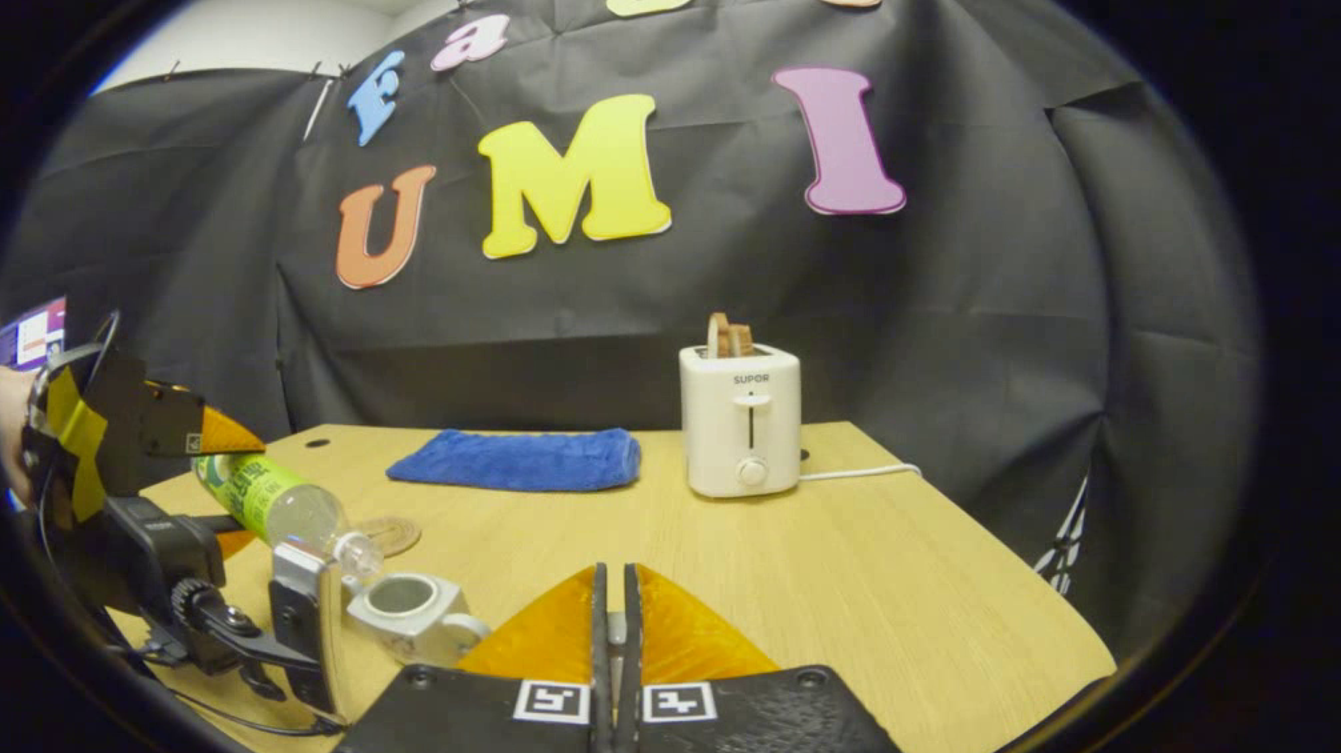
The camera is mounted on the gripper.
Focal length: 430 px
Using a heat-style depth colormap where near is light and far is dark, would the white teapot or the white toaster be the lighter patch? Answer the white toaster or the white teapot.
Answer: the white teapot
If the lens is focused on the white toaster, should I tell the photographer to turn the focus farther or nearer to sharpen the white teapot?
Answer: nearer
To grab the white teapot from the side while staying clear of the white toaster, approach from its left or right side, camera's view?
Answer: left
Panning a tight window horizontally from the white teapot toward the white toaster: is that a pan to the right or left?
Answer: right
